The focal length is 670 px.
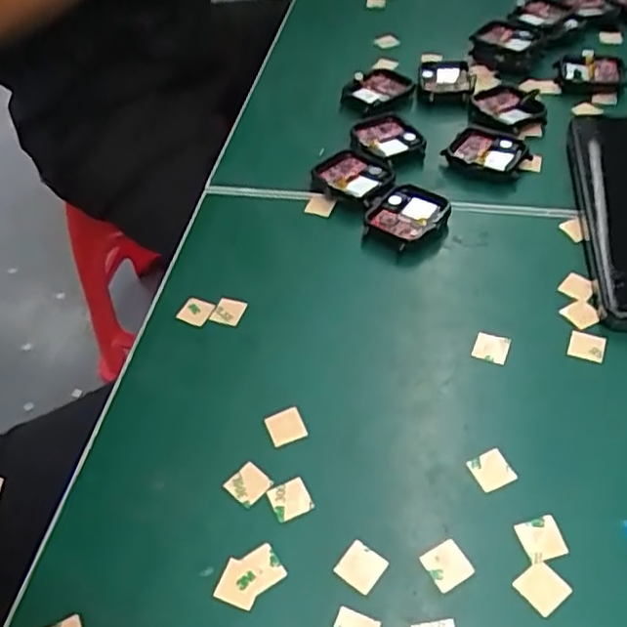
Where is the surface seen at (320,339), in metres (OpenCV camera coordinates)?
(0.004, 0.013, 0.328)

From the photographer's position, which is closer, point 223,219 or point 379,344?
point 379,344

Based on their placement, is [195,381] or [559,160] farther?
[559,160]

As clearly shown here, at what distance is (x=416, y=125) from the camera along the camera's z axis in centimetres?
43.6

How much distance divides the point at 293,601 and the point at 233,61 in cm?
78.9

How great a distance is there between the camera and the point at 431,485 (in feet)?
0.891

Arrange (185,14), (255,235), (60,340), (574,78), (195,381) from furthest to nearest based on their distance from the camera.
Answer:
(60,340) → (185,14) → (574,78) → (255,235) → (195,381)

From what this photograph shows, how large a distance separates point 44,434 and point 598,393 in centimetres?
36.7

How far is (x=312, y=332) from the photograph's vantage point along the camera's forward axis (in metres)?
0.332

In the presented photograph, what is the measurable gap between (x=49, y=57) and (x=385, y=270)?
0.586 m

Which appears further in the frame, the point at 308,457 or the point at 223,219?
the point at 223,219

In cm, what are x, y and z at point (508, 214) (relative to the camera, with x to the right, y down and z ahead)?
(11.3, -5.7, 38.5)

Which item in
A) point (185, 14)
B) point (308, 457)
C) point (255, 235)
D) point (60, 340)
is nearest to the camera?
point (308, 457)

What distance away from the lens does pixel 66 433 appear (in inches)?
18.60

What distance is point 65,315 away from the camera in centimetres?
141.3

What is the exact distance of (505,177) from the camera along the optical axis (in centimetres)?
40.1

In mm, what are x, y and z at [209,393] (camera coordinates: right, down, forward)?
(-49, 37, 313)

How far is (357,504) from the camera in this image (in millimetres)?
269

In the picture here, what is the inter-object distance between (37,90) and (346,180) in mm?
538

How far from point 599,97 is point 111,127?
55.6 centimetres

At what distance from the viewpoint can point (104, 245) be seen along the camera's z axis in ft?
3.386

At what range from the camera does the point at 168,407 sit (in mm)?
309

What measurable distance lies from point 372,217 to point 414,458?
5.82 inches
